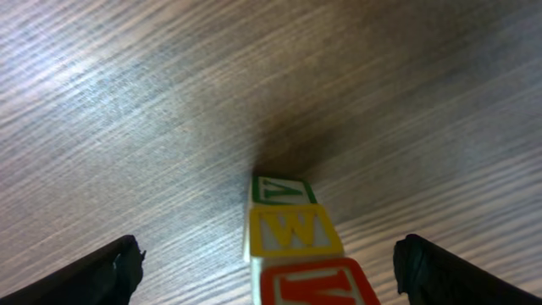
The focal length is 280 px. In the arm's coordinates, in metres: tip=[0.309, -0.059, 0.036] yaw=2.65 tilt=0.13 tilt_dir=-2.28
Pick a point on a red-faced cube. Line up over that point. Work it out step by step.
Red-faced cube: pixel (326, 282)
Where the gripper would land: (268, 250)
Gap right in the image: about 0.016 m
Gap up in the image: about 0.003 m
Image right, in the arm's axes = (cos(yaw), sin(yaw)) = (cos(2.65), sin(2.65)) = (-0.882, 0.472)
Image up, in the arm's axes = (-sin(yaw), cos(yaw)) = (-0.472, -0.882)
Move = gap right * image right + gap up * image up = 0.016 * (-0.882, 0.472) + 0.003 * (-0.472, -0.882) = (-0.016, 0.005) m
Goal = tip + move = (0.309, -0.059) + (-0.016, 0.005) = (0.293, -0.054) m
Length of the move = sqrt((-0.016)^2 + 0.005^2) = 0.017 m
Lined up to begin with (within 0.02 m)? 0.017 < 0.02, so yes
